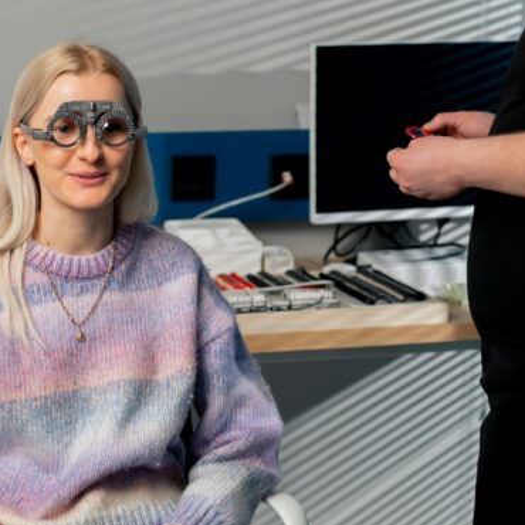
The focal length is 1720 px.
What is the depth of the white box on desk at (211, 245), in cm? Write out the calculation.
Edges: (166, 231), (251, 232)
True size ≈ 16.7 cm
Size in the image = sqrt((251 - 166)^2 + (232 - 231)^2) = 85 px
Distance = focal length * true size / size in the image = 1720 * 16.7 / 85 = 337.9 cm
